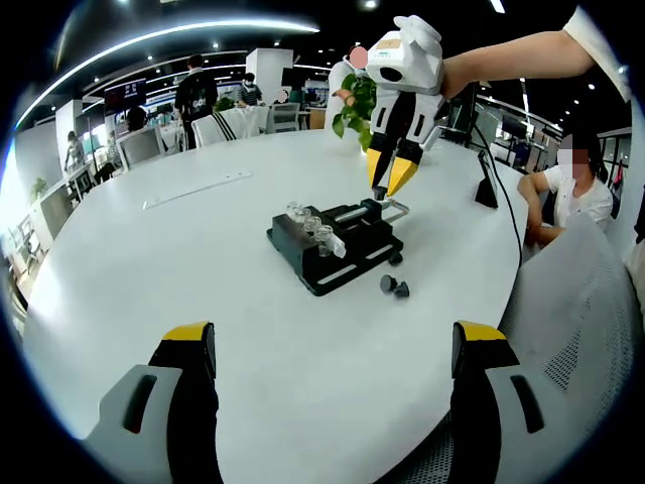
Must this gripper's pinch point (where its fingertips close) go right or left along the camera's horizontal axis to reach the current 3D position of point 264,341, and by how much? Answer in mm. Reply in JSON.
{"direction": "left", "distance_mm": 63}

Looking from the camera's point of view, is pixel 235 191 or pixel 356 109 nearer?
pixel 235 191

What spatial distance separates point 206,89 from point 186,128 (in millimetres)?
461

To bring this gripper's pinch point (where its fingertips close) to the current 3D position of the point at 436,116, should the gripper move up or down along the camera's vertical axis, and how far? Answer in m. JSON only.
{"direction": "up", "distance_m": 0.185}

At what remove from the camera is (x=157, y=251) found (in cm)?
25.3

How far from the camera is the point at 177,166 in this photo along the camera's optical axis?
0.616m

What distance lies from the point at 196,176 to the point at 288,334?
548 millimetres

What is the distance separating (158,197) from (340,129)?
58.0cm

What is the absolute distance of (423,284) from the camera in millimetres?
236

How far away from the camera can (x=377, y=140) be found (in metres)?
0.230

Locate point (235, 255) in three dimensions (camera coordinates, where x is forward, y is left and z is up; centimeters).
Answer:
(26.3, 12.6, -2.9)

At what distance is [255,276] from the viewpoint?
23.6 centimetres

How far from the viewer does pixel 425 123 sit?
189mm

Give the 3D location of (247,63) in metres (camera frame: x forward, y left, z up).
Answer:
(3.788, 2.083, 4.325)

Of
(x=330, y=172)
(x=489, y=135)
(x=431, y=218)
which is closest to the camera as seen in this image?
(x=431, y=218)

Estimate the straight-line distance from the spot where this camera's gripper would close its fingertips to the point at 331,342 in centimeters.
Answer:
7.2

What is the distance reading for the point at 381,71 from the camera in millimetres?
159

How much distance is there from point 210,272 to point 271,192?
24.0cm

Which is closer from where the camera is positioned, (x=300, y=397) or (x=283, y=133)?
(x=300, y=397)

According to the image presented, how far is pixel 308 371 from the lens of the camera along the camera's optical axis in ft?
0.493

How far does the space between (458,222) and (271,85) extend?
5.295m

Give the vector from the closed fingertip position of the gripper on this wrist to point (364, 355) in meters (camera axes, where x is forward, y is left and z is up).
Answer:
(0.050, -0.027, -0.050)

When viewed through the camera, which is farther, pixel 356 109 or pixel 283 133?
pixel 283 133

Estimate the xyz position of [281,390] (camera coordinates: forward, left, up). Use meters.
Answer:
(0.133, 0.038, -0.126)

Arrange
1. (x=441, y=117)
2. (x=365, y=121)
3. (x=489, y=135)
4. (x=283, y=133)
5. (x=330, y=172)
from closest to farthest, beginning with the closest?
(x=441, y=117) < (x=330, y=172) < (x=365, y=121) < (x=283, y=133) < (x=489, y=135)

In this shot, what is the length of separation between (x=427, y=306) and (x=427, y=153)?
914mm

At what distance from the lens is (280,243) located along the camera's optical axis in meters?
0.261
